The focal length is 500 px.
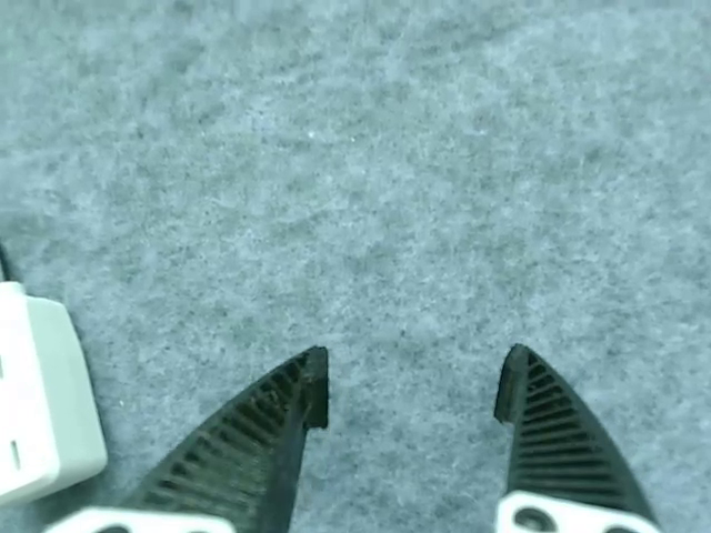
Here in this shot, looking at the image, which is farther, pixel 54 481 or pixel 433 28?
pixel 433 28

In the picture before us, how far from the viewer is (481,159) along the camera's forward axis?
0.140m

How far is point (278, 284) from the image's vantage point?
0.457 ft

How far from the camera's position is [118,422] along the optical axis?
0.453 feet

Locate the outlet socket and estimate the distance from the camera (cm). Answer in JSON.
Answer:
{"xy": [33, 390], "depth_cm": 12.0}

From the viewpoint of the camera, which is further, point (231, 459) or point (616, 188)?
point (616, 188)

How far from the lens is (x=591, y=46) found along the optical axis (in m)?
0.141

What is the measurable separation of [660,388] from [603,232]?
4.2 centimetres

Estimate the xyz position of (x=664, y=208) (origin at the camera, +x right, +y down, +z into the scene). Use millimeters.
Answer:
(79, -16, 134)

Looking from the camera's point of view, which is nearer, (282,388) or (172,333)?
(282,388)

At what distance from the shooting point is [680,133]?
0.447 ft

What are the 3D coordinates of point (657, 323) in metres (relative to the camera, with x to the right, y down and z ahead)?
(0.075, 0.015, 0.131)

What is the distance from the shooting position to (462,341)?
134 millimetres

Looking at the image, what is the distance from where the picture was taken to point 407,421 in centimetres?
13.2

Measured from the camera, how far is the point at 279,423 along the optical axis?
0.305ft

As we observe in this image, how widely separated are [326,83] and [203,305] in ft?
0.239

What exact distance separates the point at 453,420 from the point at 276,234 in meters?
0.070
